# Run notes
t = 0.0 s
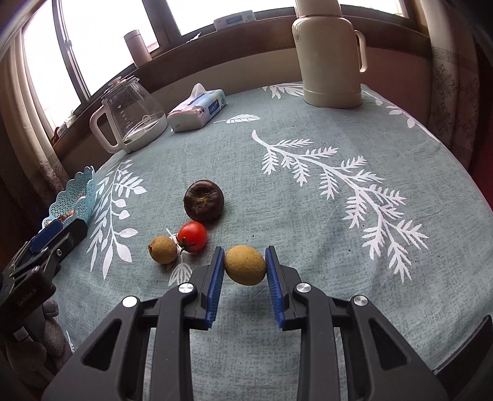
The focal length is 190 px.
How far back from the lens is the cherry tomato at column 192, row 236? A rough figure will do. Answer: 157 mm
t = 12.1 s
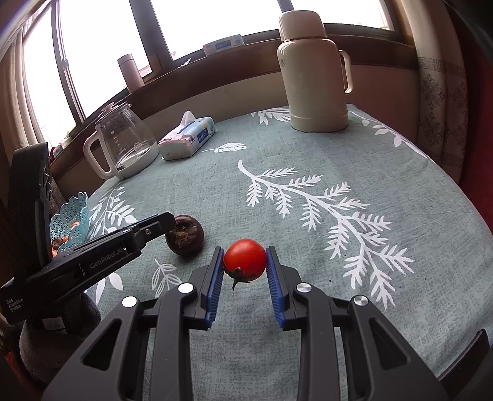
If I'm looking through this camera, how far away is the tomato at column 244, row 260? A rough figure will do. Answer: 107 mm
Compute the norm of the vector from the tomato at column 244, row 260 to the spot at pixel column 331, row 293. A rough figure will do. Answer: 74 mm
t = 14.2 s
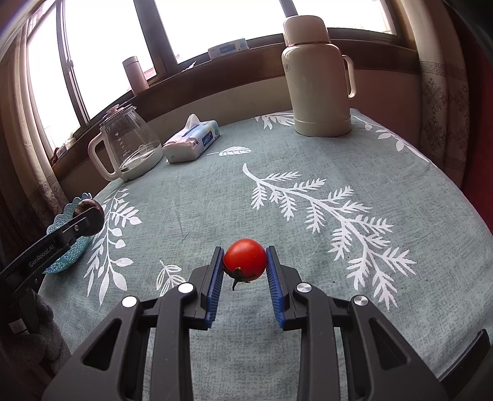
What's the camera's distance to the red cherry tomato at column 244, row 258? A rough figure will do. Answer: 108 mm
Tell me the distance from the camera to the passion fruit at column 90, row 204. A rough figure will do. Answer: 155 mm
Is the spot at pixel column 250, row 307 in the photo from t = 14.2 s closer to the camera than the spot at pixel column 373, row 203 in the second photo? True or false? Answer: true
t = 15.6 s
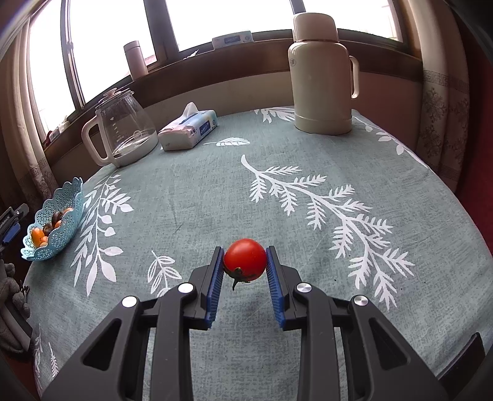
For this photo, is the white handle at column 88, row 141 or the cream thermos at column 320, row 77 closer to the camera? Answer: the cream thermos
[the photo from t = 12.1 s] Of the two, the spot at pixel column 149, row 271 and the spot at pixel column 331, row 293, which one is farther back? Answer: the spot at pixel column 149, row 271
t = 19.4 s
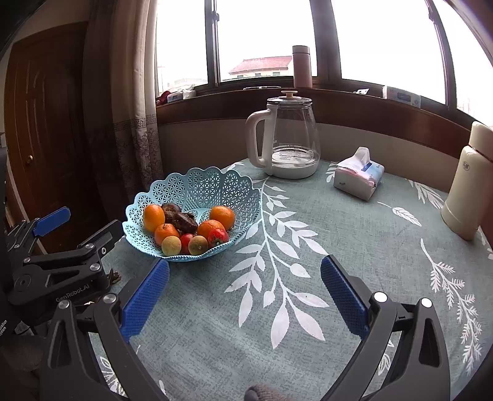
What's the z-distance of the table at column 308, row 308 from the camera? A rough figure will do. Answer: 178 mm
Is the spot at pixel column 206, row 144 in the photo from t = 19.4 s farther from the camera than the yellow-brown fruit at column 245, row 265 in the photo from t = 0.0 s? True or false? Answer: true
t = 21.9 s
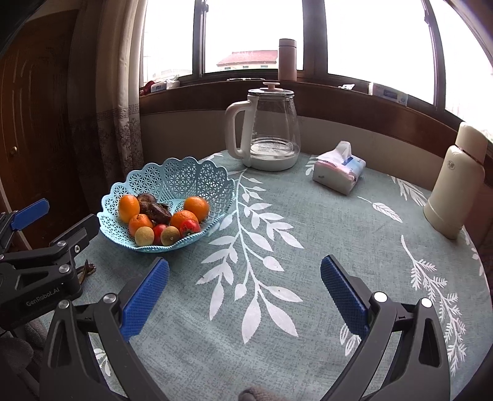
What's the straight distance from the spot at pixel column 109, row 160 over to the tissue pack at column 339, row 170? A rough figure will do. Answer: 1124 mm
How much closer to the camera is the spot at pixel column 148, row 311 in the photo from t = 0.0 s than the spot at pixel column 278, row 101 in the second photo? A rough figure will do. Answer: 474 mm
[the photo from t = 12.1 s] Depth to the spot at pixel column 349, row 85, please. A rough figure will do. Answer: 303 mm
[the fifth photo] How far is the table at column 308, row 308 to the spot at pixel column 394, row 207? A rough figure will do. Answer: 291 mm
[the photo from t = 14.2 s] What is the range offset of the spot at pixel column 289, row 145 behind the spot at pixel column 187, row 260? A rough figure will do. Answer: 123 mm
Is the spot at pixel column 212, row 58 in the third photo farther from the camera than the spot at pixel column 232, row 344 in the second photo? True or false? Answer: true
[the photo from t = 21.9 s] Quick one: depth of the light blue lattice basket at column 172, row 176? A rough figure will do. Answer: 344 mm
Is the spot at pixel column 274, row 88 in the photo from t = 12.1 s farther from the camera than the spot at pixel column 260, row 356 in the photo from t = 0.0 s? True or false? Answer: true
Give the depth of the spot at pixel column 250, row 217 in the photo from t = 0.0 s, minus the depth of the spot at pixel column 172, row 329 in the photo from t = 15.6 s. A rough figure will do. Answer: 125 mm
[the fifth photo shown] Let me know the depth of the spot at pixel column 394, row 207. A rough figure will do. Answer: 304 mm
